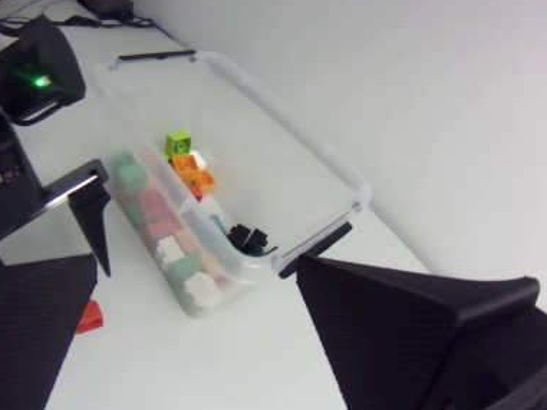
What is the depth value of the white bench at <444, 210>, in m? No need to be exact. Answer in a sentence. The estimated depth of the white bench at <444, 210> from the camera is 0.53 metres.
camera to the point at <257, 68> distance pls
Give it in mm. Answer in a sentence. The point at <257, 68> sits 686 millimetres from the camera.
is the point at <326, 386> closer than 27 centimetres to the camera no
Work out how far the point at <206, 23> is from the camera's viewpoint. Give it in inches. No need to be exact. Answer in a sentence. The camera sees the point at <206, 23> at a depth of 29 inches.
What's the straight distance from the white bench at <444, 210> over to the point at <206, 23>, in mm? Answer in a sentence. The segment joining the white bench at <444, 210> and the point at <206, 23> has a length of 693 millimetres.
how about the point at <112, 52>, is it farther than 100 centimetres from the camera no
